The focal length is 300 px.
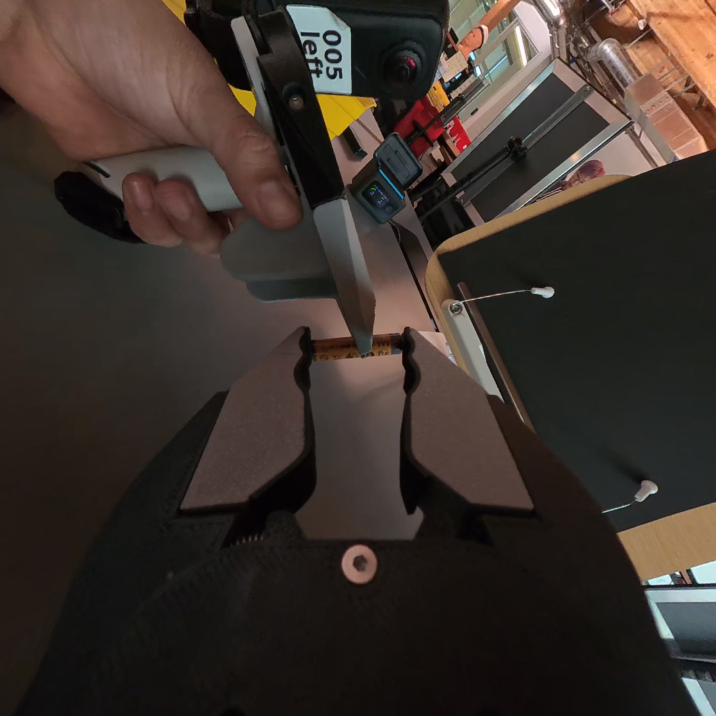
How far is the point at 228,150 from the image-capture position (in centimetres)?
11.5

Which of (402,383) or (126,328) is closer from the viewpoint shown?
(126,328)

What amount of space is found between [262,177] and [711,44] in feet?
20.84

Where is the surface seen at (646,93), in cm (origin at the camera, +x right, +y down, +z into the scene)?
(379.8, -347.9, 395.0)

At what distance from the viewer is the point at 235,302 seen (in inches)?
8.37

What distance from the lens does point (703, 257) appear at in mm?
277

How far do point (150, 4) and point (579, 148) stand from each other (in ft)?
2.56

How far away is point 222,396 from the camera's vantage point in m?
0.09

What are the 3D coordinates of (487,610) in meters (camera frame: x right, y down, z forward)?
(0.019, 0.038, 0.045)

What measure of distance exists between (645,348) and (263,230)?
0.33 meters

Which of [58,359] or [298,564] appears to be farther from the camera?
[58,359]

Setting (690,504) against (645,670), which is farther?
(690,504)

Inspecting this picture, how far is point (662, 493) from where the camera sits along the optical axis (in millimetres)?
251

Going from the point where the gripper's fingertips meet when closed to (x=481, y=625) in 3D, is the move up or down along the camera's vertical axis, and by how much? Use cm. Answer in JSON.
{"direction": "down", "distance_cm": 5.3}

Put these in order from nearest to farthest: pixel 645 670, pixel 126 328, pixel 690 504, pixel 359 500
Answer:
pixel 645 670
pixel 126 328
pixel 359 500
pixel 690 504

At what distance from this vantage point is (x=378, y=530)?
0.23 meters

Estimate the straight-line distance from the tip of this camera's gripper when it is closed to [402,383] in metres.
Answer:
0.20

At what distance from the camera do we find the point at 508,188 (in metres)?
0.69

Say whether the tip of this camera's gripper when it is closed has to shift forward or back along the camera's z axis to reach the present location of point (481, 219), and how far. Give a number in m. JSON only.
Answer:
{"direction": "forward", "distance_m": 0.578}

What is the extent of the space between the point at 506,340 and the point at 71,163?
0.33 m

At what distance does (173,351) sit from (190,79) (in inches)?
4.79

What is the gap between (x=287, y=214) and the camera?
124 millimetres

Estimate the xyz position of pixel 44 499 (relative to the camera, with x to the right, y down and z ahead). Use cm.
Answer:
(-11.6, 5.2, 11.2)

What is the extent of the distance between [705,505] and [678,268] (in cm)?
20.6

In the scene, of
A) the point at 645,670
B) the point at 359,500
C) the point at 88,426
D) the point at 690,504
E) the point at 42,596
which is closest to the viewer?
the point at 645,670

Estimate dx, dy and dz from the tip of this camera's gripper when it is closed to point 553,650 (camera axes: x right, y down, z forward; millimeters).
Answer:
(27, 54, -112)

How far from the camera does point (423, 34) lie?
14.7 centimetres
